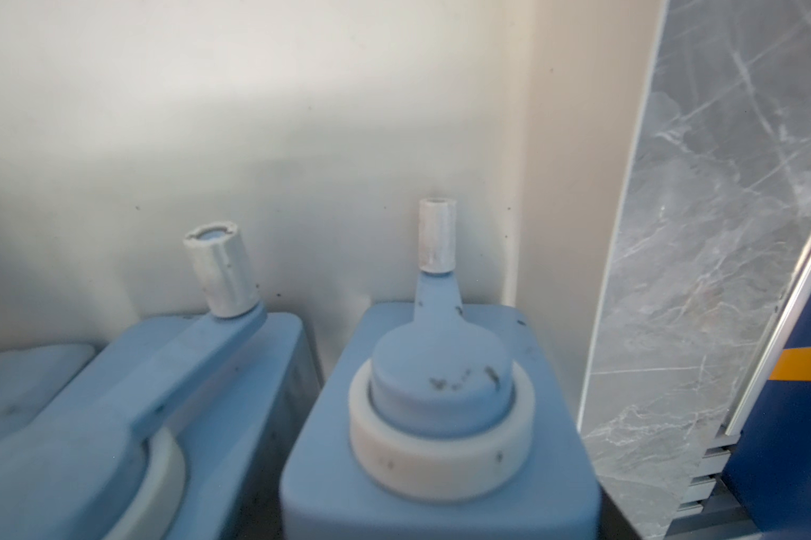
Prompt: Report fingertip-to-light blue pencil sharpener at <131, 483> range.
Response: My estimate: 65 mm.

